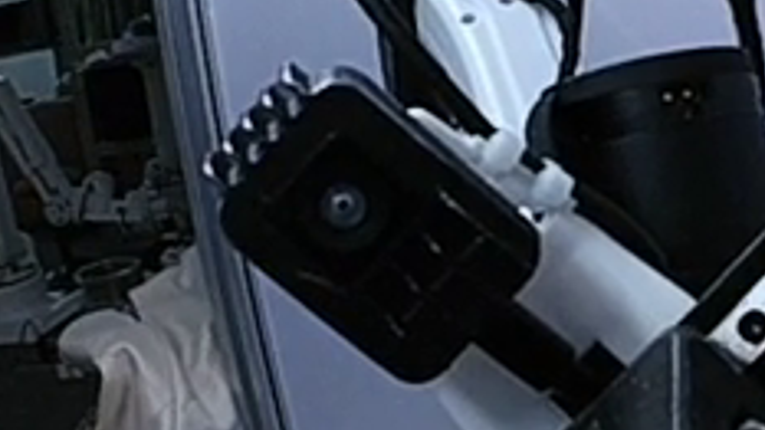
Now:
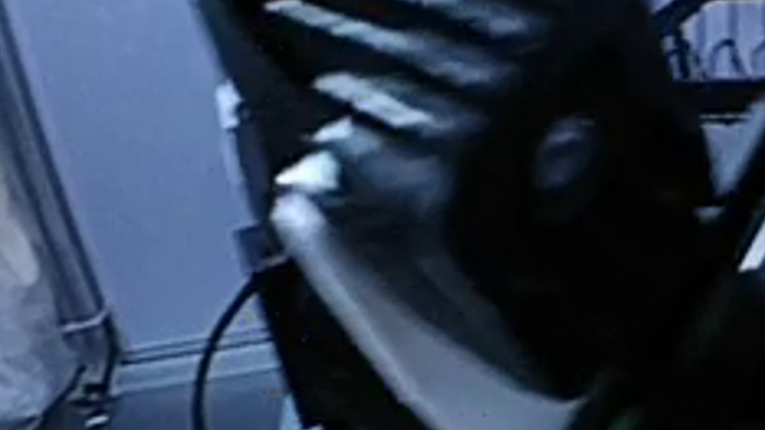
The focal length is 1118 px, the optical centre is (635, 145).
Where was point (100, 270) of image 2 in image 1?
[294, 427]
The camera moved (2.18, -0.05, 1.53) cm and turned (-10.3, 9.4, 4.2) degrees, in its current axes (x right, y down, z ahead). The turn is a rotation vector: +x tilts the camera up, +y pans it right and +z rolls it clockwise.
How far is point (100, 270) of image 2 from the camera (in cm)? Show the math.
In image 1: (294, 427)
Lens distortion: too large to triangulate
Estimated depth ≈ 78.4 cm
